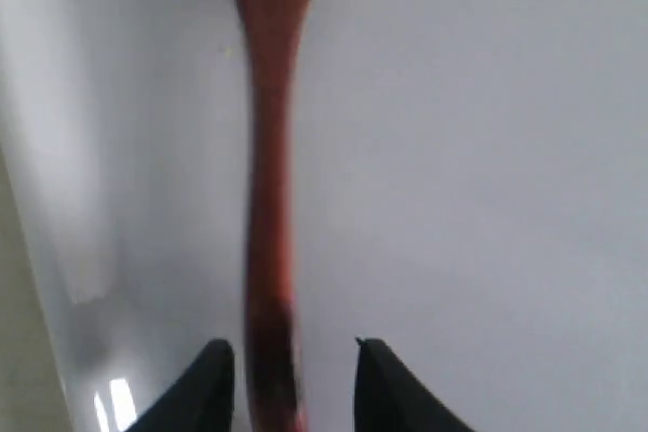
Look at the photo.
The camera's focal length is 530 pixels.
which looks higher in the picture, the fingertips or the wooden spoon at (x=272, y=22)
the wooden spoon at (x=272, y=22)
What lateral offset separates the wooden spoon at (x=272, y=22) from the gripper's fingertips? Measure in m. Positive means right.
-0.005
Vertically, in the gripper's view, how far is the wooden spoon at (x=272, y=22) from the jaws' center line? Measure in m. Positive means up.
+0.075
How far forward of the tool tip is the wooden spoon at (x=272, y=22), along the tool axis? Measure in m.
0.029
